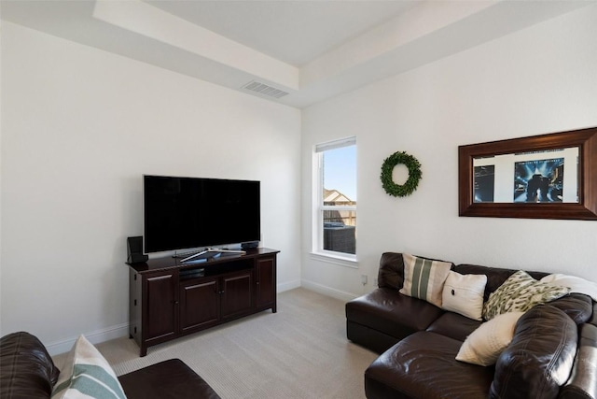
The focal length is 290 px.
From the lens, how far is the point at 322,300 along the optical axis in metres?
3.97

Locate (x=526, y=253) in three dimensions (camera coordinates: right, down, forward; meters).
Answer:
(1.97, 0.47, 2.52)

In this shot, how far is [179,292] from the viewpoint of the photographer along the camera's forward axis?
279 centimetres

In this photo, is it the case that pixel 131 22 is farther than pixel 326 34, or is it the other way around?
pixel 326 34

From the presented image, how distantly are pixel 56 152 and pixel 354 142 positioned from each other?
3.28 m

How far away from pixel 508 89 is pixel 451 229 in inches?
54.4

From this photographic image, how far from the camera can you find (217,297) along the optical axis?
3.06 m

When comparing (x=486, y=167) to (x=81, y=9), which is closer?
(x=81, y=9)

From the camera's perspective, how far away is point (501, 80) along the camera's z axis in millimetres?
2662

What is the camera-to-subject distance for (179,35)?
281 centimetres

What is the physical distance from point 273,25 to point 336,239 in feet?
9.37

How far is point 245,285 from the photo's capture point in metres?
3.29

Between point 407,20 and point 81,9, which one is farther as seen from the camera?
point 407,20

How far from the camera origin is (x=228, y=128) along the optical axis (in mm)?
3801

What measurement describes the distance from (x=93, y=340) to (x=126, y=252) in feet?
2.82

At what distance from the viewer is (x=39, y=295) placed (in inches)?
101

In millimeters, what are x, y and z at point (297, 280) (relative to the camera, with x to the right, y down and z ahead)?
(-22, 1274, 4578)

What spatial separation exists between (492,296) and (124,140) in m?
3.66

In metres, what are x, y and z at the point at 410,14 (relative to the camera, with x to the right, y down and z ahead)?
(1.03, -1.70, 2.68)

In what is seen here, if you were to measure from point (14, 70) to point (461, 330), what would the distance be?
4.15 meters

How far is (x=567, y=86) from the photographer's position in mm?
2344
